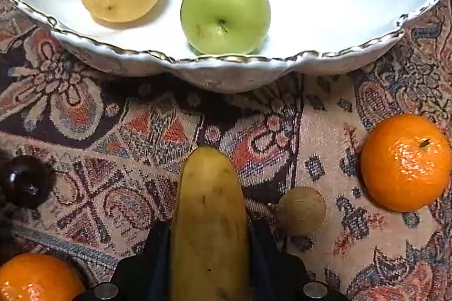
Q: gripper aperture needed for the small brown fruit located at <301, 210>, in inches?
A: approximately 0.9 inches
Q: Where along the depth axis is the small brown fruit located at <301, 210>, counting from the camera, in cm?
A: approximately 13.4 centimetres
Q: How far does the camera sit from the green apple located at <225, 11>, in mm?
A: approximately 148 millimetres
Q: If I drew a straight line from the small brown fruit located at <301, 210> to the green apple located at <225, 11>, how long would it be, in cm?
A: approximately 9.9 centimetres
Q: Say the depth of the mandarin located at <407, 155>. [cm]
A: approximately 12.3 centimetres
